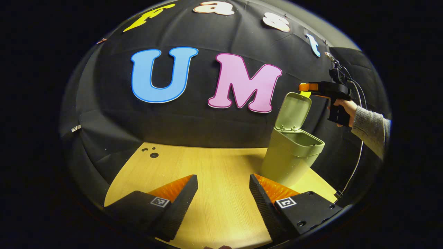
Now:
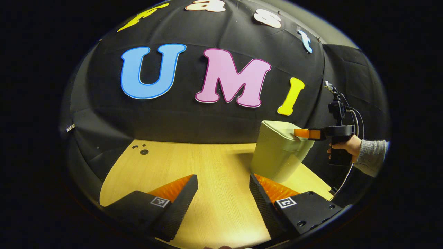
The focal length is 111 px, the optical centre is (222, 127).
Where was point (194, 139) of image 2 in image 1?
[205, 143]
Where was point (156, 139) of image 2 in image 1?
[166, 143]
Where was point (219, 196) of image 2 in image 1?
[229, 200]
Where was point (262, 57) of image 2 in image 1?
[273, 63]
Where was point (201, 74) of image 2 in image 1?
[214, 79]
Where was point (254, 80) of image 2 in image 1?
[266, 86]
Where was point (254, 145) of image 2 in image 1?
[265, 150]
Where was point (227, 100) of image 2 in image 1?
[239, 106]
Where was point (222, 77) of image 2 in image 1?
[234, 82]
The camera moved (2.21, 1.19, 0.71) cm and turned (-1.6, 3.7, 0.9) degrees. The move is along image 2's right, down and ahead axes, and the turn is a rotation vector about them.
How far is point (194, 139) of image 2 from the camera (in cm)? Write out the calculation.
Same point in image 1: (205, 143)
Lens distortion: small
Without the rotation = (205, 143) rotated by (1.6, -3.7, -0.9) degrees = (198, 140)
Disparity in x = 198 - 194 = 4 px, too small to triangulate
Depth ≈ 63.8 cm
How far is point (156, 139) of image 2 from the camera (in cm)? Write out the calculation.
Same point in image 1: (166, 143)
Lens distortion: too large to triangulate
Depth ≈ 59.1 cm
